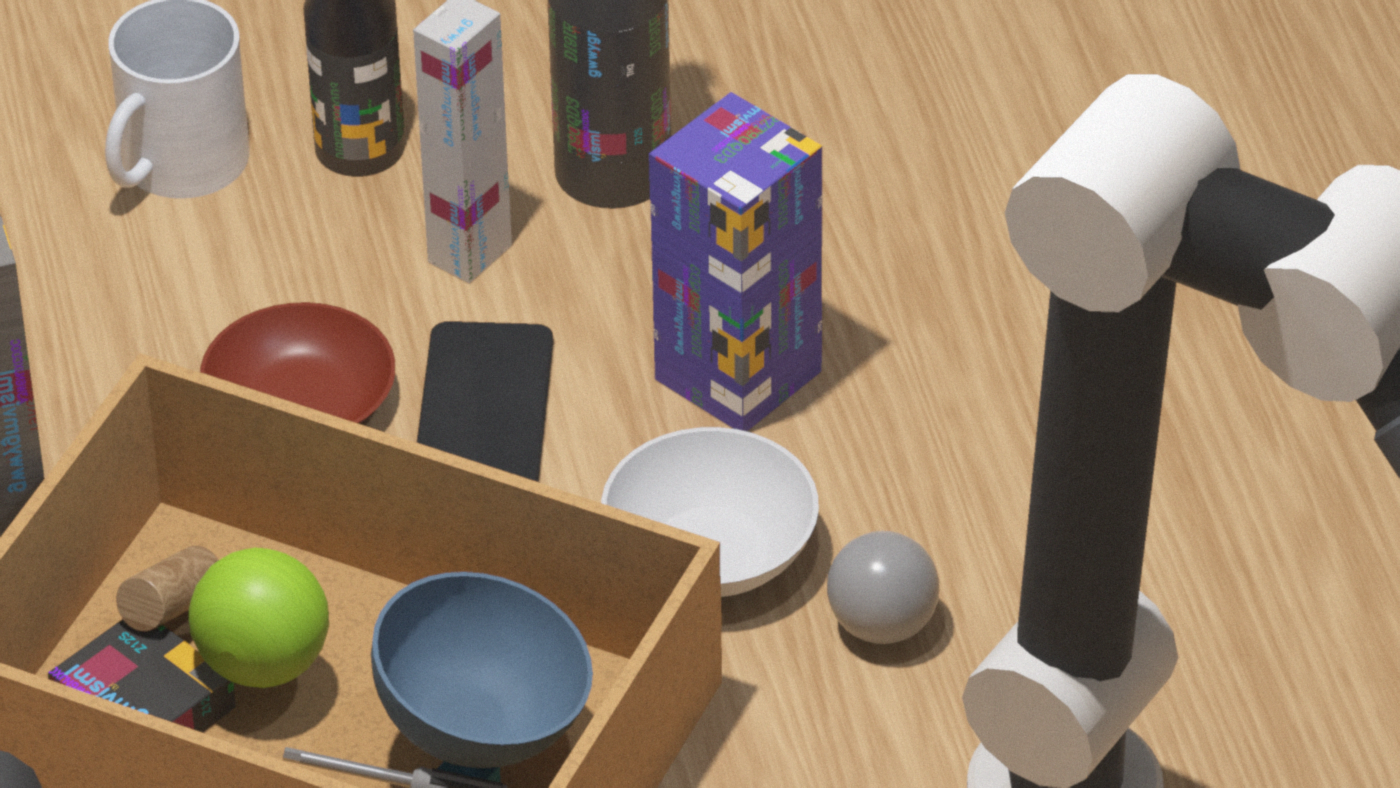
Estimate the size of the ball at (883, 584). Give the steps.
Actual size ~ 6.6 cm
Edge pixels: (883, 531), (883, 643)
Apparent size = 643 - 531 = 112 px
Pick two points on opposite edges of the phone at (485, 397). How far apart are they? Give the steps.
Actual size ~ 7.7 cm
Edge pixels: (423, 390), (546, 404)
Apparent size = sqrt((546 - 423)**2 + (404 - 390)**2) = 124 px
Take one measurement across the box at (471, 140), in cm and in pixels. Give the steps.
Actual size ~ 5.5 cm
Edge pixels: (420, 143), (506, 139)
Apparent size = sqrt((506 - 420)**2 + (143 - 139)**2) = 86 px
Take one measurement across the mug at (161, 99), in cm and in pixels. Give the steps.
Actual size ~ 8.2 cm
Edge pixels: (115, 99), (244, 99)
Apparent size = 244 - 115 = 129 px
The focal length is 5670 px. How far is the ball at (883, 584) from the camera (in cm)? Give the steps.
Depth = focal length * actual size / apparent size = 5670 * 6.6 / 112 = 334.1 cm
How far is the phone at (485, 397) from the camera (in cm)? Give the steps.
Depth = focal length * actual size / apparent size = 5670 * 7.7 / 124 = 352.1 cm
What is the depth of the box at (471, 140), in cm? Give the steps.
Depth = focal length * actual size / apparent size = 5670 * 5.5 / 86 = 362.6 cm
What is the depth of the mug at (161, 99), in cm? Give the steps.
Depth = focal length * actual size / apparent size = 5670 * 8.2 / 129 = 360.4 cm
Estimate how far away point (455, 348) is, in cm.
353.5
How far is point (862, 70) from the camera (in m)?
3.728
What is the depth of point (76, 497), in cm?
333.2
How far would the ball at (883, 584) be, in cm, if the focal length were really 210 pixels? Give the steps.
Depth = focal length * actual size / apparent size = 210 * 6.6 / 112 = 12.4 cm
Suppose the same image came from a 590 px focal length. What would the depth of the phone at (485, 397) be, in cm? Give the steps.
Depth = focal length * actual size / apparent size = 590 * 7.7 / 124 = 36.6 cm
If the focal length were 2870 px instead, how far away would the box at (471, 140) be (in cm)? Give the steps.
Depth = focal length * actual size / apparent size = 2870 * 5.5 / 86 = 183.5 cm
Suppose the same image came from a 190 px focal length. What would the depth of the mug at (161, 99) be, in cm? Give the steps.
Depth = focal length * actual size / apparent size = 190 * 8.2 / 129 = 12.1 cm
